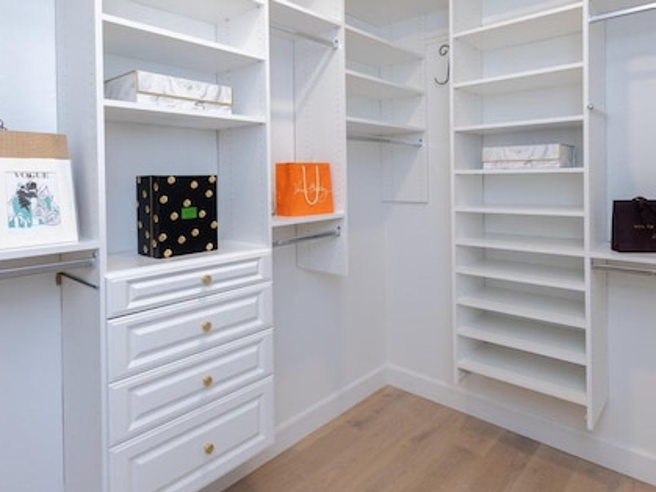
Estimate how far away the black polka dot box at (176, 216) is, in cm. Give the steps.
Edges: (173, 174), (173, 257)
Physical size ≈ 29.3 cm
Apparent size = 257 − 174 = 83 px
Focal length ≈ 440 px
Depth = focal length × physical size / apparent size = 440 × 29.3 / 83 = 155.3 cm
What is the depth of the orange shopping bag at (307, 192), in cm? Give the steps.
Edges: (274, 190), (333, 190)
Physical size ≈ 26.3 cm
Apparent size = 333 − 274 = 59 px
Depth = focal length × physical size / apparent size = 440 × 26.3 / 59 = 196.1 cm
